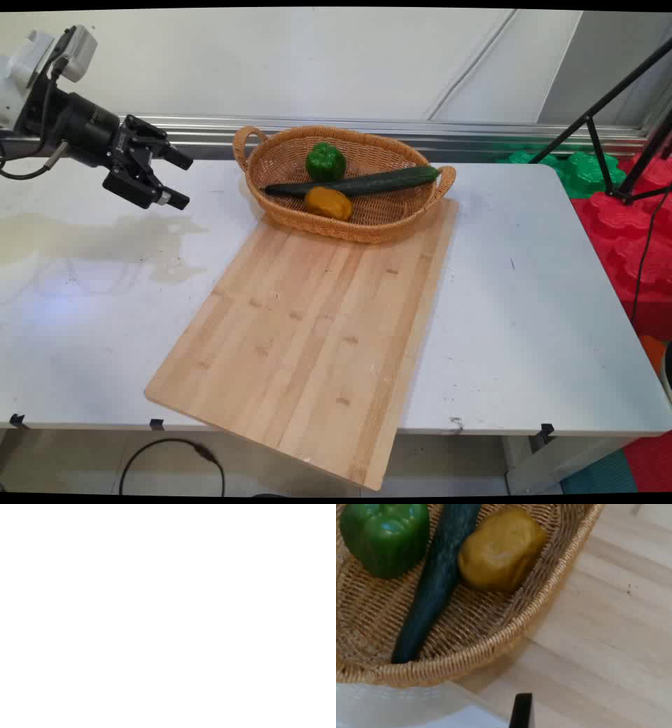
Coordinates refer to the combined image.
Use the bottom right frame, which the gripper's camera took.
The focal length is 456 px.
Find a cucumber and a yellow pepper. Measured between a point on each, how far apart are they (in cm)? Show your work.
Cucumber: at (446, 552), depth ≈ 42.3 cm
Yellow pepper: at (500, 548), depth ≈ 40.7 cm
Gap in the image plane ≈ 5.1 cm
Depth gap = 42.3 - 40.7 = 1.6 cm
Distance = √(gap in the image plane² + depth gap²) = √(5.1² + 1.6²) = 5.3 cm
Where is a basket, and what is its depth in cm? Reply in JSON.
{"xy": [351, 664], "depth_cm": 34.2}
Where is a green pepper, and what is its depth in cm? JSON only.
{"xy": [384, 525], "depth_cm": 38.6}
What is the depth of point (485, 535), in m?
0.410
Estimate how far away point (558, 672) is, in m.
0.416
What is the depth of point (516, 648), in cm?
42.8
